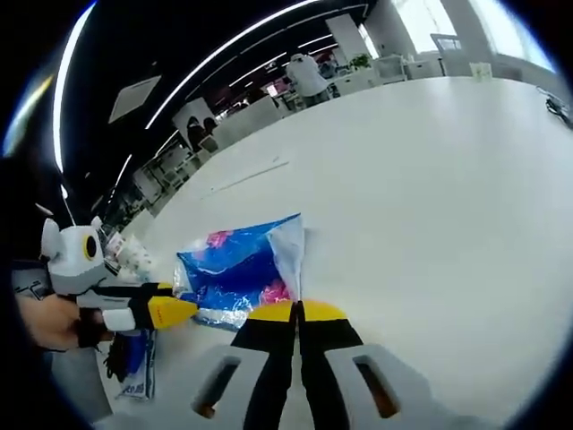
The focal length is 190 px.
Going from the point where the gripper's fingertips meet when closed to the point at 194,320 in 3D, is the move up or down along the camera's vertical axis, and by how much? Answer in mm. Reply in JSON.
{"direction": "down", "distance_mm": 48}

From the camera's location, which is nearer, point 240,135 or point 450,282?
point 450,282

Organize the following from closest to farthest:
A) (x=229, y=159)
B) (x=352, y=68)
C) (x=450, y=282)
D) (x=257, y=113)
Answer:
(x=450, y=282) < (x=229, y=159) < (x=257, y=113) < (x=352, y=68)

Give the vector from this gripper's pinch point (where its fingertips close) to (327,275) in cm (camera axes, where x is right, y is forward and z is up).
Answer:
(1.2, 0.4, 1.4)

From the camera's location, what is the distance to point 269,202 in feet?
0.82

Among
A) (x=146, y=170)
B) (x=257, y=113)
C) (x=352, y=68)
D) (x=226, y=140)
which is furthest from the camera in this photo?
(x=146, y=170)

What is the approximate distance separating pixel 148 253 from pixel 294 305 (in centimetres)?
36.2

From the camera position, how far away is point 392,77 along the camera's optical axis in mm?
1873

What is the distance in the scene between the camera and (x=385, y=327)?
0.09 m

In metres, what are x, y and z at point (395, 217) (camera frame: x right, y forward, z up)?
(0.081, 0.138, 0.001)

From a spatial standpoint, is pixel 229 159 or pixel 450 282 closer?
pixel 450 282

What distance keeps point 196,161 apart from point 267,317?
4.33m

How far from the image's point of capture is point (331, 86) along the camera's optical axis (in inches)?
90.99

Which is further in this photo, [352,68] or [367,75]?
[352,68]

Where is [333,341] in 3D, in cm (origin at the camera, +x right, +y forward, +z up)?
(1.6, 6.6, -5.2)

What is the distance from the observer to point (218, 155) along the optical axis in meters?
0.98

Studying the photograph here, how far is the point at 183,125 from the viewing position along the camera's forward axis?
13.584 feet

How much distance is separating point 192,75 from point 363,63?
11.704 ft

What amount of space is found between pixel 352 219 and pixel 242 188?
24.5cm

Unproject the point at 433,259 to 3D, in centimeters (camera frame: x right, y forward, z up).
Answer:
(9.0, 9.7, -2.7)

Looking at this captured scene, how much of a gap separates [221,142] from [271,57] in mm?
4395

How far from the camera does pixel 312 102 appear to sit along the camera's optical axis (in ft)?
7.55

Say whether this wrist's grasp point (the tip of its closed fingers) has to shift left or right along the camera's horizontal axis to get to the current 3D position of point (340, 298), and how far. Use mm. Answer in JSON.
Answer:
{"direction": "right", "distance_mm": 18}

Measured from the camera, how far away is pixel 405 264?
0.349 feet

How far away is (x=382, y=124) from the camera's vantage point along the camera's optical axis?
280 millimetres

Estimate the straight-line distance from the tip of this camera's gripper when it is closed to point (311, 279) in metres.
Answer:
0.01

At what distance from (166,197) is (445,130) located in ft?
17.68
